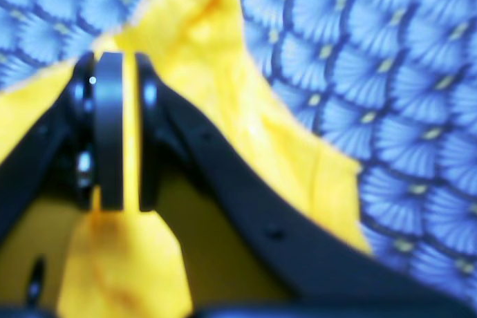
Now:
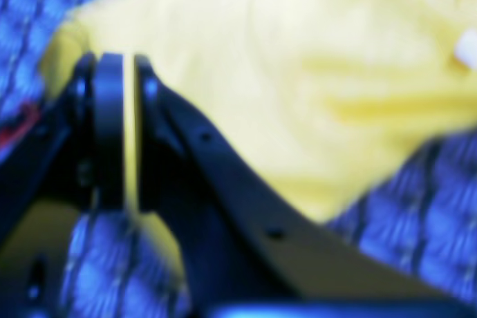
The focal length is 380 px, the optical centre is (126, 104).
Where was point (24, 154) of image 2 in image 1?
on the gripper
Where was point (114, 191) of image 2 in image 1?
on the gripper
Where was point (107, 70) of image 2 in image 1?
on the gripper
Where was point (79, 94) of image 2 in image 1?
on the gripper
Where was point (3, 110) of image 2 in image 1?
out of view
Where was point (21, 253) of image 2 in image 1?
on the gripper
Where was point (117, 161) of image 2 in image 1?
on the gripper
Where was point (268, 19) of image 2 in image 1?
hidden
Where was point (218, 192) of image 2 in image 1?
on the gripper
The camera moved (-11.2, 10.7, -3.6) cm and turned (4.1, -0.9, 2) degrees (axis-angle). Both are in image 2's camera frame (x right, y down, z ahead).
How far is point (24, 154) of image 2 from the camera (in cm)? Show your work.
Match in image 1: it moves with the camera, so can't triangulate
Depth: about 7.9 cm
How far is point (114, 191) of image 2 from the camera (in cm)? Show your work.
Match in image 1: it moves with the camera, so can't triangulate
Depth: about 9.9 cm
